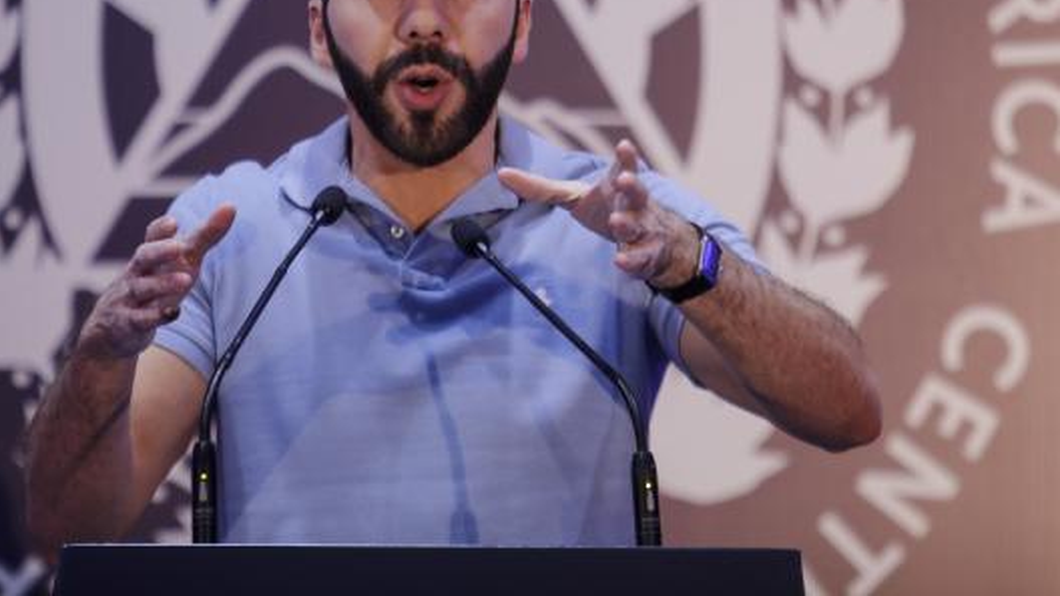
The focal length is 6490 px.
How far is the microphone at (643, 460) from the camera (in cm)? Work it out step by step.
Opposite edges: (464, 216), (660, 543)
True size parallel to the image plane ≈ 24.9 cm
Size in the image = √((660 − 464)² + (543 − 216)²) = 381 px
Depth = focal length × true size ÷ size in the image = 6490 × 24.9 ÷ 381 = 424.1 cm
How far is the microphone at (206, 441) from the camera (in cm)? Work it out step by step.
Opposite edges: (330, 186), (193, 543)
True size parallel to the image plane ≈ 25.1 cm
Size in the image = √((330 − 193)² + (543 − 186)²) = 382 px
Depth = focal length × true size ÷ size in the image = 6490 × 25.1 ÷ 382 = 426.4 cm
